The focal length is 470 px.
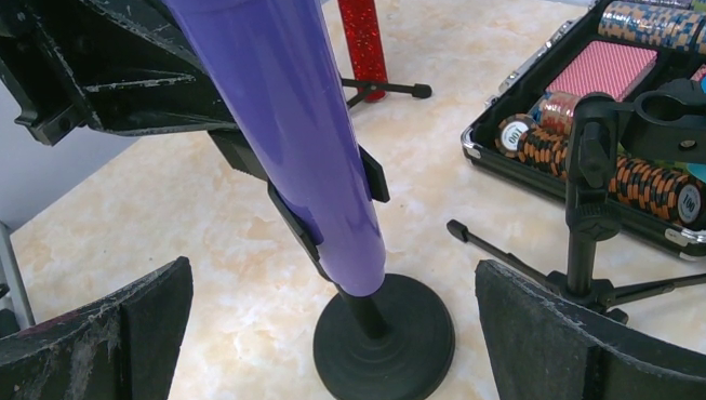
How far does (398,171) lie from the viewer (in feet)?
1.574

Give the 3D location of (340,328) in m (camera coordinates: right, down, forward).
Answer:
(-0.010, 0.100, 0.364)

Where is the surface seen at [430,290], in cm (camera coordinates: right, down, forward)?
(6.1, 7.1, 36.7)

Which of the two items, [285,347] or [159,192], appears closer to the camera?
[285,347]

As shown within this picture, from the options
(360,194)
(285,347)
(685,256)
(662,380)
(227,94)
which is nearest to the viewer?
(662,380)

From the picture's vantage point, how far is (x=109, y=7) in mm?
160

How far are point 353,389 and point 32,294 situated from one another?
42.3cm

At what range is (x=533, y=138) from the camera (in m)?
0.399

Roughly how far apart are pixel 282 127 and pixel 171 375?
0.252 feet

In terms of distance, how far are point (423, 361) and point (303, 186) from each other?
0.722 feet

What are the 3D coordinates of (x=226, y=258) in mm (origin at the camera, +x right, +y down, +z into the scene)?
(-129, 60, 474)

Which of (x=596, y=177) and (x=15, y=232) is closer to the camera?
(x=596, y=177)

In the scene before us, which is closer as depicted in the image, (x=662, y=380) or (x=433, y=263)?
(x=662, y=380)

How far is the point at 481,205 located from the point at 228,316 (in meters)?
0.250

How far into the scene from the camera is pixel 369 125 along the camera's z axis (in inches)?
21.33

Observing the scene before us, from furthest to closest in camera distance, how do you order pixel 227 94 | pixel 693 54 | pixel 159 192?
pixel 159 192
pixel 693 54
pixel 227 94

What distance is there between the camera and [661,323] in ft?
1.017

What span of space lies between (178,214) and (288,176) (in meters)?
0.433

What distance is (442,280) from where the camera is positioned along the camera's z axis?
38.2 centimetres

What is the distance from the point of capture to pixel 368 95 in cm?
55.5

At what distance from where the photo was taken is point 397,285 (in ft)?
1.234

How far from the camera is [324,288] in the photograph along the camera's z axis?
0.414 meters

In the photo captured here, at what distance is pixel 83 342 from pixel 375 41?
0.488 meters
